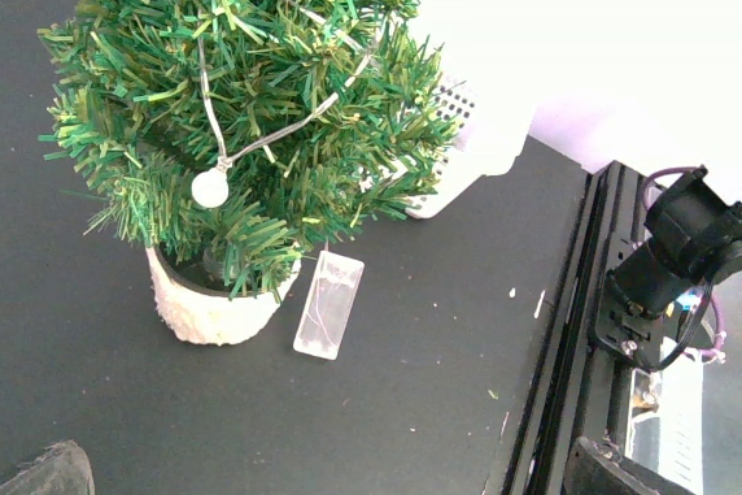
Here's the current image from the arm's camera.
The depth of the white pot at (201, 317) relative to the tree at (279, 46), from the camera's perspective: farther.
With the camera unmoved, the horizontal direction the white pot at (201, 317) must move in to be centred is right.
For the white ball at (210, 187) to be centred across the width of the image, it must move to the right.
